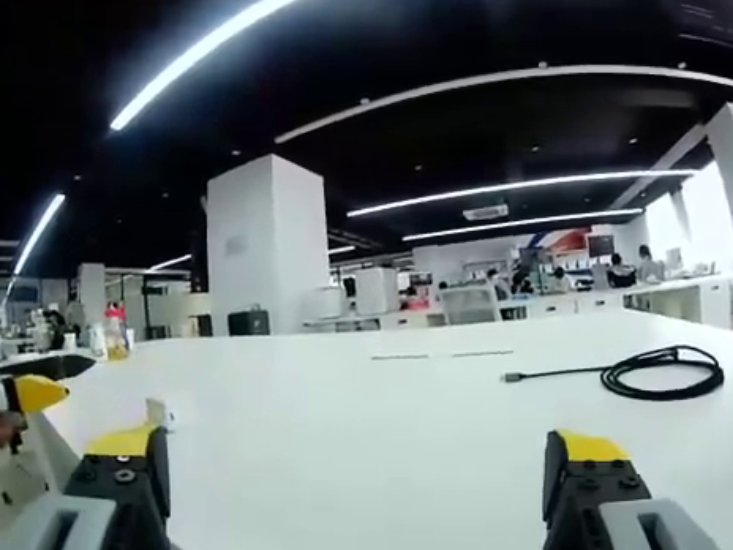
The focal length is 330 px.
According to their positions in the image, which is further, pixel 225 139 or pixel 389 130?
pixel 389 130

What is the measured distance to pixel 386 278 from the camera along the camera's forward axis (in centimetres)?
291.7

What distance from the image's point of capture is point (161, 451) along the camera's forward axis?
3.35 inches

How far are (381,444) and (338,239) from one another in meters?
5.598

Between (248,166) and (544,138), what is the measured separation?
11.930 feet

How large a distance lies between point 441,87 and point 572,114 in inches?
69.11

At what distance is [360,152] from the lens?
3.984m

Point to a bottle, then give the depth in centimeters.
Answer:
[116,332], 85.6 centimeters

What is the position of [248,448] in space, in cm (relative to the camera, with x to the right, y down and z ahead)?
(-10.4, 15.4, 25.5)

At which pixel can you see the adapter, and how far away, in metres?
[160,414], 0.279 metres

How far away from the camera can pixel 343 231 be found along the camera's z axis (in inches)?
226.99

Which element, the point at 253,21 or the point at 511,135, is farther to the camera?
the point at 511,135

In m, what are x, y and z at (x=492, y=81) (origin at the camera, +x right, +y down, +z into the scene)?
(1.126, -1.735, 2.464)

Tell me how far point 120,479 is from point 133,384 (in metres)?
0.604

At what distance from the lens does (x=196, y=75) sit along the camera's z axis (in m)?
2.133

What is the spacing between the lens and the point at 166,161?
127.53 inches

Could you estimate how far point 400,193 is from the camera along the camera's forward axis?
17.261 feet

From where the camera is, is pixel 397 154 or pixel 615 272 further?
pixel 397 154

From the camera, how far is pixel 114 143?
8.432 ft
